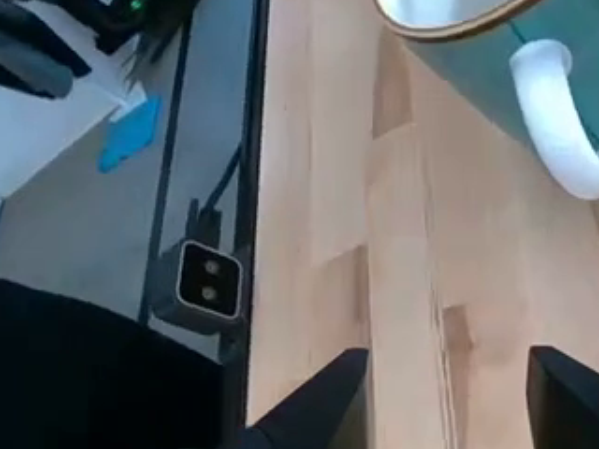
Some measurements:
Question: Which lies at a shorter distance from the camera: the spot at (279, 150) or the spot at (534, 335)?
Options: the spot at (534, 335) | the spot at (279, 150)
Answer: the spot at (534, 335)

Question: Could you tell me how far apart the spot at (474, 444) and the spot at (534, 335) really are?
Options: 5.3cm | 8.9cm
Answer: 5.3cm

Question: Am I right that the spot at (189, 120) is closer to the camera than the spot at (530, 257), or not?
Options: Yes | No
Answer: No

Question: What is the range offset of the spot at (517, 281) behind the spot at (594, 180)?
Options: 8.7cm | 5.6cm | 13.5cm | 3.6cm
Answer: 8.7cm

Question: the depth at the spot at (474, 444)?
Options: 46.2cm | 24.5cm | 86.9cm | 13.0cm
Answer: 24.5cm

